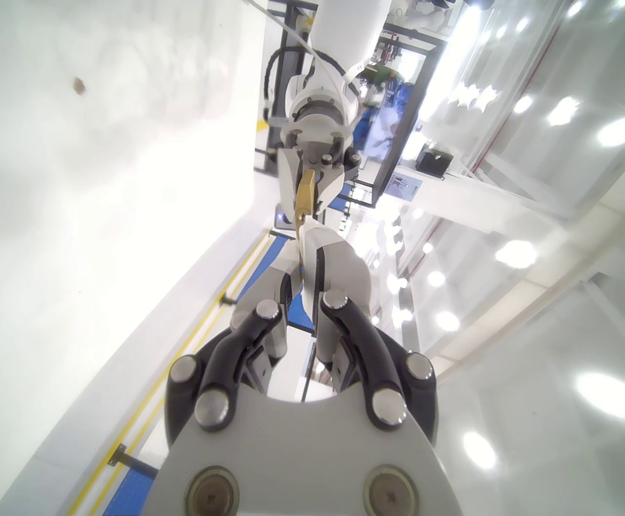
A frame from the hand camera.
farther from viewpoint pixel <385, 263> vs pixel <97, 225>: Pixel <385, 263>
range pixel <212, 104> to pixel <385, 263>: 5.74 metres
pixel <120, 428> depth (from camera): 1.45 metres
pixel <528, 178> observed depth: 3.48 metres
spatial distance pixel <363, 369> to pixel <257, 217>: 3.02 metres
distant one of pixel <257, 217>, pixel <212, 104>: Pixel <257, 217>
